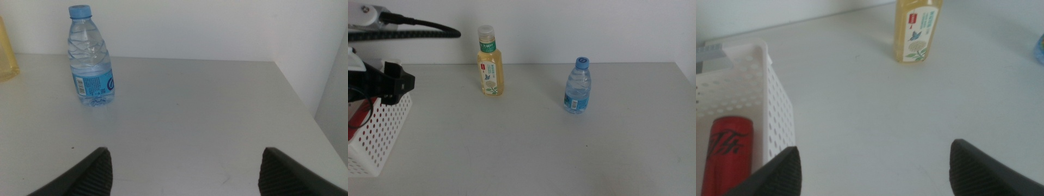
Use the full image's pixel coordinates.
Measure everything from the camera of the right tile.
To line up with the red can located at (728,154), the gripper must shift left.
Looking through the camera, the red can located at (728,154) is about 314 millimeters away.
